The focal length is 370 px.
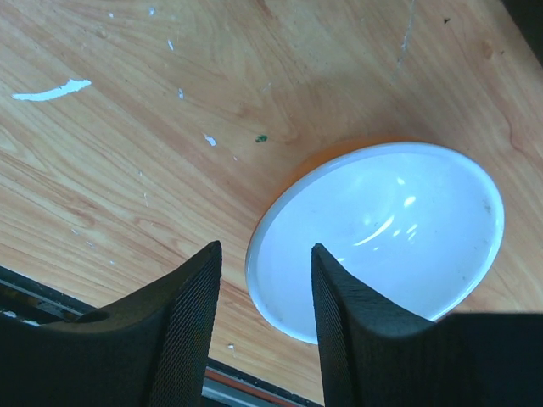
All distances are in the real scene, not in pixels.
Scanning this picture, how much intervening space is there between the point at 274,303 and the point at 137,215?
0.303 ft

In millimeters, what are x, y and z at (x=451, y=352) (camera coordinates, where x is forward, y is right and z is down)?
(32, 16, 13)

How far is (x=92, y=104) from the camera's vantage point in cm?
16.6

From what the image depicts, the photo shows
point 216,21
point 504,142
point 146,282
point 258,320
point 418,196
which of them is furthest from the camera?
point 258,320

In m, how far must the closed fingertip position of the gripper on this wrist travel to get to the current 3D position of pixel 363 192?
0.067

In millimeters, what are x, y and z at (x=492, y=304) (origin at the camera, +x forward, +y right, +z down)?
(281, 174, 80)

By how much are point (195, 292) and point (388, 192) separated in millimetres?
122

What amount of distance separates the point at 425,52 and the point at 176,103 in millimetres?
119

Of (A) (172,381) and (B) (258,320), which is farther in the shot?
(B) (258,320)

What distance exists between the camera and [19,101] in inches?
6.38

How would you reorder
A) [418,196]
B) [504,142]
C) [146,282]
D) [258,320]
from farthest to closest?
[258,320]
[146,282]
[504,142]
[418,196]

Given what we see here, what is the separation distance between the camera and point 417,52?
16.9 centimetres

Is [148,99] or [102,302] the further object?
[102,302]

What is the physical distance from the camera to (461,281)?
174 mm

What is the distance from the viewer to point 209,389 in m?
0.304

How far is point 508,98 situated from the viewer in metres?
0.186

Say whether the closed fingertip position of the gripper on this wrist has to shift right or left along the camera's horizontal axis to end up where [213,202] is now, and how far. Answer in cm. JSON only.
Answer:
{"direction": "left", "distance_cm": 2.9}

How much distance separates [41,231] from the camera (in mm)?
200

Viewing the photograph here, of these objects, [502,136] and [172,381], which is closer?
[172,381]

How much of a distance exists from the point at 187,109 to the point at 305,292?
0.346 feet

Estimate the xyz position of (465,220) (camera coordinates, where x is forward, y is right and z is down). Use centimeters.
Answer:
(16.9, 9.2, 0.8)

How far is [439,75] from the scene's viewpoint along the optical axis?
0.575 feet

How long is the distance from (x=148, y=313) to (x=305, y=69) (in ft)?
0.430

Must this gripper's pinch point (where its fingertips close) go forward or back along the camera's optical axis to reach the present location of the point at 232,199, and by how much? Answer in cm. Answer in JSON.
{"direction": "forward", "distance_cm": 5.3}

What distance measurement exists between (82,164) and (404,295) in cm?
17.5

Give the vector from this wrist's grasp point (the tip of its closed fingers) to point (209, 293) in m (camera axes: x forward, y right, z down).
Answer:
(-0.032, -0.017, 0.010)

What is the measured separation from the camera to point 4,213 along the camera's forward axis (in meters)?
0.192
